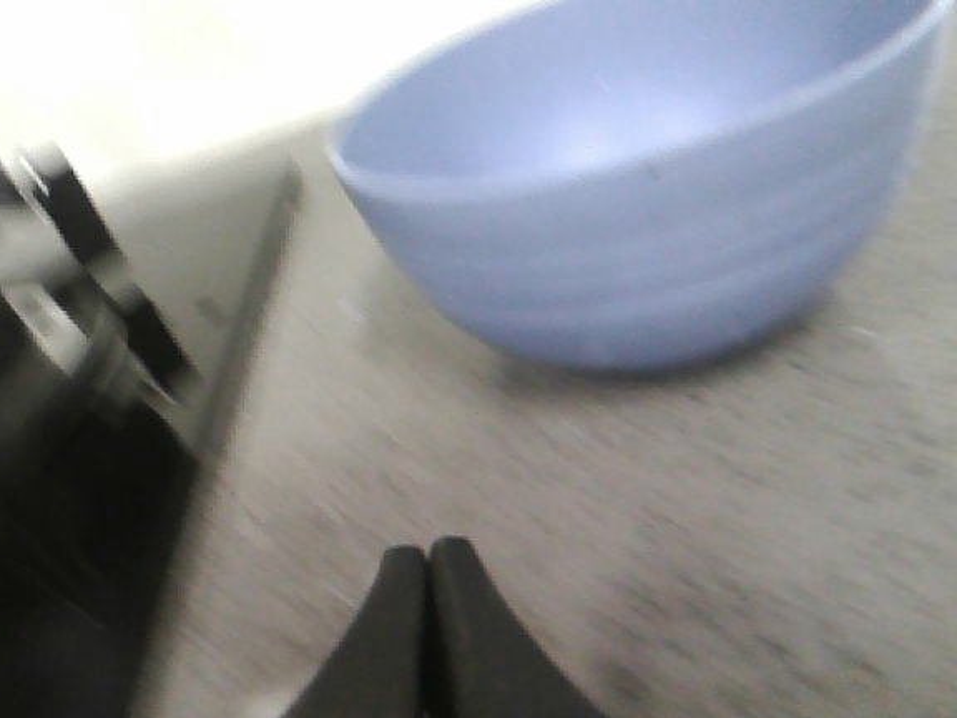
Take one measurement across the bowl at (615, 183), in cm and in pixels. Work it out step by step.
Actual span ≈ 11.9 cm
Opposite edges: (344, 185), (896, 185)
Apparent span = 896 − 344 = 552 px
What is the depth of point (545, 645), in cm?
16.1
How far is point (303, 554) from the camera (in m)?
0.20
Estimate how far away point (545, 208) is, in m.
0.15
